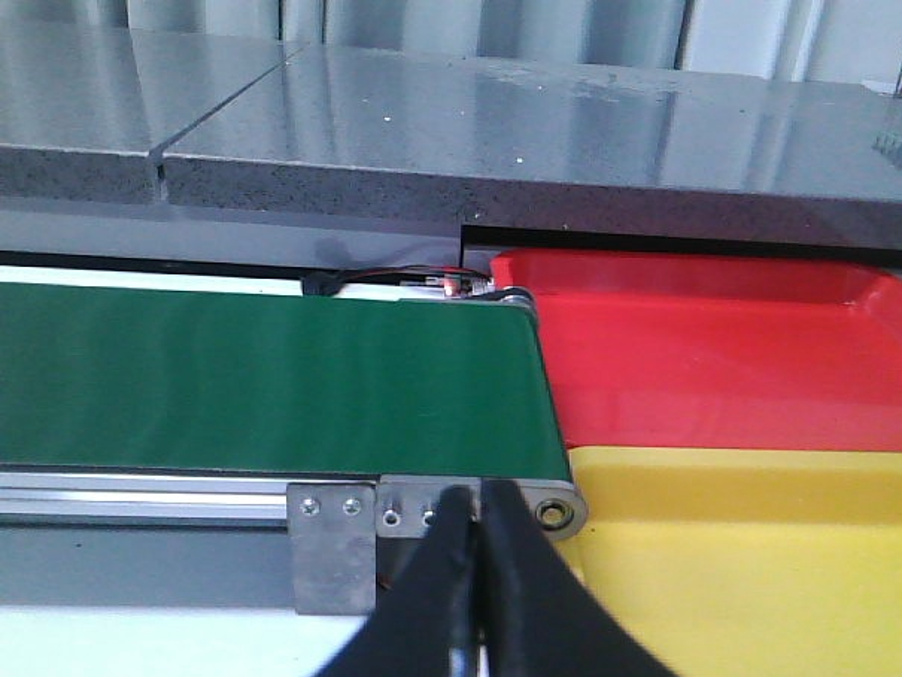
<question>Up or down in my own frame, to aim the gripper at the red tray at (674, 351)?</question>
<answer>The gripper should go down.</answer>
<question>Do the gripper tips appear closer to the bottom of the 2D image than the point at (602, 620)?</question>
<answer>No.</answer>
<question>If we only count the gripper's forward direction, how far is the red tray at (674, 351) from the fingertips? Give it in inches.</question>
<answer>Around 15.5in forward.</answer>
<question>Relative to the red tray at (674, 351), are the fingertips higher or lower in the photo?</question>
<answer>In the photo, the fingertips appear lower than the red tray at (674, 351).</answer>
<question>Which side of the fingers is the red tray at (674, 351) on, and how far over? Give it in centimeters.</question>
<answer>14.4cm right, roughly.</answer>
